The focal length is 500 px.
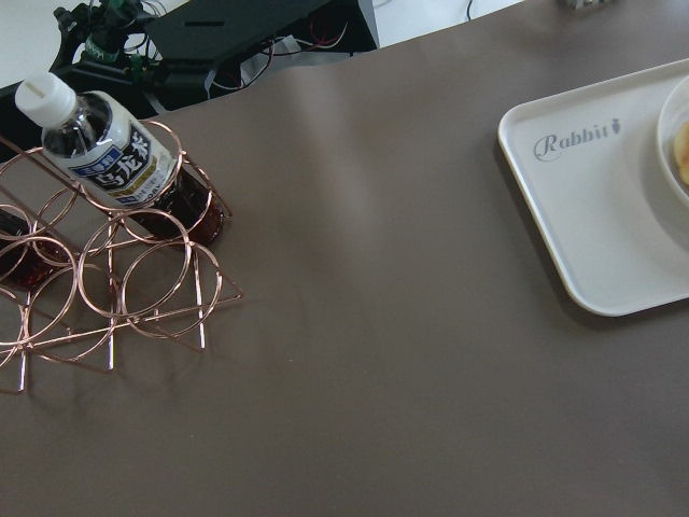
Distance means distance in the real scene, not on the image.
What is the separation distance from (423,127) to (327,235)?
148 mm

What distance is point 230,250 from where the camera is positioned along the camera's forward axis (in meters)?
0.484

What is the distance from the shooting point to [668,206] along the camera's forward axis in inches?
17.10

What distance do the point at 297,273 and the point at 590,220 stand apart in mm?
265

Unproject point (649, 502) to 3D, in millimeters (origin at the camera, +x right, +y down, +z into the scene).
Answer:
(219, 173, 357)

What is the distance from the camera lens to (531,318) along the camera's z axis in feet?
1.370

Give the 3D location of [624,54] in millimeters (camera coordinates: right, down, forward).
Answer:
(281, -208, 500)

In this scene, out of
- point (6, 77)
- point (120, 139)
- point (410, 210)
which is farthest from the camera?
point (6, 77)

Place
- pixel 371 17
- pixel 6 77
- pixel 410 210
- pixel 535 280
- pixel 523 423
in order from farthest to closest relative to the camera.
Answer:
1. pixel 6 77
2. pixel 371 17
3. pixel 410 210
4. pixel 535 280
5. pixel 523 423

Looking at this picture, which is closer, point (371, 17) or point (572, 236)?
point (572, 236)

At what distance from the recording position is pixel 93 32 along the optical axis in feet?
2.064

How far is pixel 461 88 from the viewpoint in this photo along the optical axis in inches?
20.25

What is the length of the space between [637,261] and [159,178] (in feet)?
1.292

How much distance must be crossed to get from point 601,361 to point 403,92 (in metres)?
0.320

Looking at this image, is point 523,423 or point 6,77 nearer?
point 523,423

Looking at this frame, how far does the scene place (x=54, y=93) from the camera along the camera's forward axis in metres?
0.298

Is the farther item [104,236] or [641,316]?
[104,236]

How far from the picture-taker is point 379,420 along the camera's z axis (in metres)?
0.406

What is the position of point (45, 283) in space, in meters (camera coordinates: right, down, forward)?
(-0.294, 0.022, 0.491)

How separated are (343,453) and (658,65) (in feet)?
1.552

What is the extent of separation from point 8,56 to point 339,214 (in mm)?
677

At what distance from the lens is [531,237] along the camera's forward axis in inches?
17.47

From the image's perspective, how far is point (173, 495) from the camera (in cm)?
40.7
